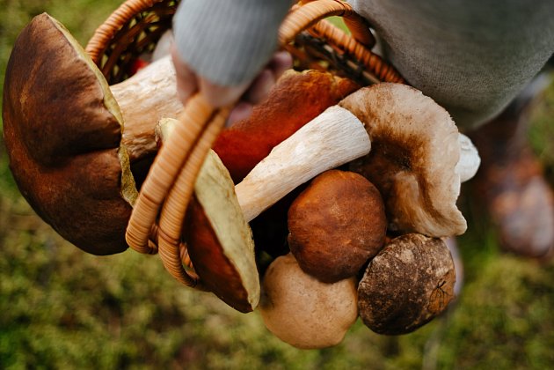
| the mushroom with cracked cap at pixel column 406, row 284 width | 0.08 metres |
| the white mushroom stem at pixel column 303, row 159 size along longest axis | 0.10 metres |
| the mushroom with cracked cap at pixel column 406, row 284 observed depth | 0.47 metres |
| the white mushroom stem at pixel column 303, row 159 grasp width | 0.03 metres |
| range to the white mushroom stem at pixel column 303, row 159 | 0.48 metres |
